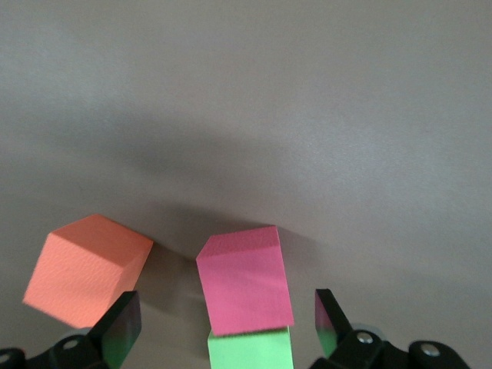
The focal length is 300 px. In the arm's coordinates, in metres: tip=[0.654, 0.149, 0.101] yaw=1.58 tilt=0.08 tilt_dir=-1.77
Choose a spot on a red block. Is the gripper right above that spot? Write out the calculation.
Red block: pixel (244, 279)
Going straight down, the gripper lands at: (236, 266)
Offset right in the image ≈ 0.006 m
Offset up in the image ≈ -0.009 m
Image right, in the arm's axes = (cos(yaw), sin(yaw)) = (cos(1.58), sin(1.58)) = (-0.009, 1.000)
Image up, in the arm's axes = (-sin(yaw), cos(yaw)) = (-1.000, -0.009)
Move = offset right × image right + offset up × image up = 0.006 × (-0.009, 1.000) + (-0.009) × (-1.000, -0.009) = (0.009, 0.006) m
New position = tip + move = (0.654, 0.149) + (0.009, 0.006) = (0.663, 0.155) m
Length of the move = √(0.009² + 0.006²) = 0.011 m
Lined up (within 0.02 m)? 0.011 < 0.02, so yes
